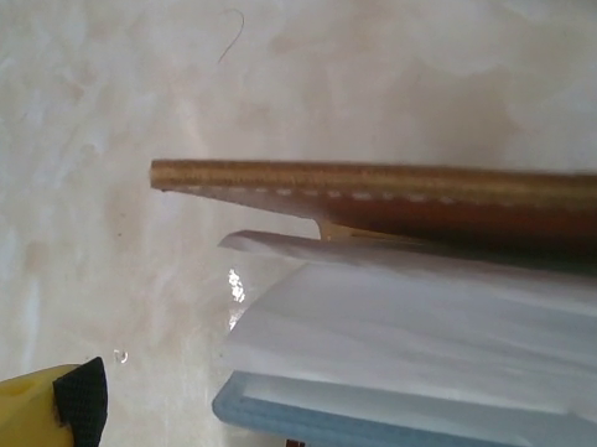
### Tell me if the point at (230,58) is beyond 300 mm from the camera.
No

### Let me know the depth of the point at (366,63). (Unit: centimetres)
14 cm

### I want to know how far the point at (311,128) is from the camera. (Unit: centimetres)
14 cm

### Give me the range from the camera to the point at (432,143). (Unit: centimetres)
13 cm

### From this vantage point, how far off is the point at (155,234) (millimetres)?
155 mm

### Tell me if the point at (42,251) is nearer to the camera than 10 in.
Yes

